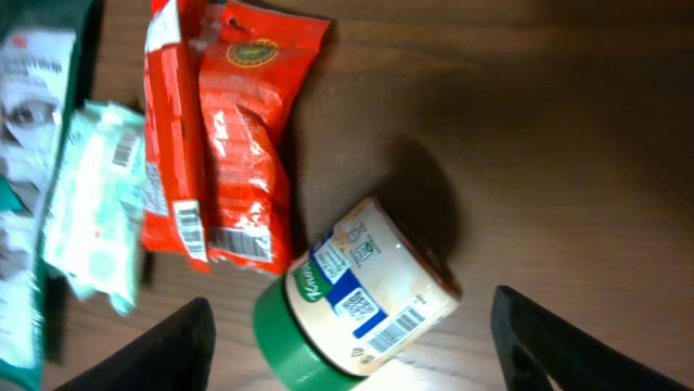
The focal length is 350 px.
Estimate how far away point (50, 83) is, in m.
0.244
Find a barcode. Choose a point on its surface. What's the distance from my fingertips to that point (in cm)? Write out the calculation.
Where the fingertips would meet: pixel (343, 323), depth ≈ 9.5 cm
Barcode: pixel (410, 318), depth ≈ 14.4 cm
Forward = object depth - fingertip depth = 14.4 - 9.5 = 4.9 cm
Right of the fingertips ≈ 2.8 cm
Down from the fingertips ≈ 1.6 cm
Distance = sqrt(forward^2 + right^2 + down^2) = sqrt(4.9^2 + 2.8^2 + 1.6^2) = 5.9 cm
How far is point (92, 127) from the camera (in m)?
0.236
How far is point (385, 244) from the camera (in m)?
0.144
